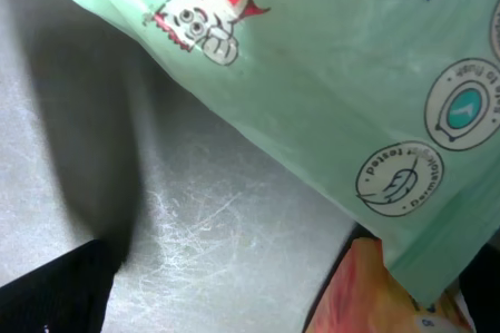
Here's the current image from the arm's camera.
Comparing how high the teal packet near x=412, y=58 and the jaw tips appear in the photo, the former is higher.
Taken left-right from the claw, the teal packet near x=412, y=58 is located 2.0 centimetres right.
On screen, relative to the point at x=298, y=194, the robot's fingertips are lower.
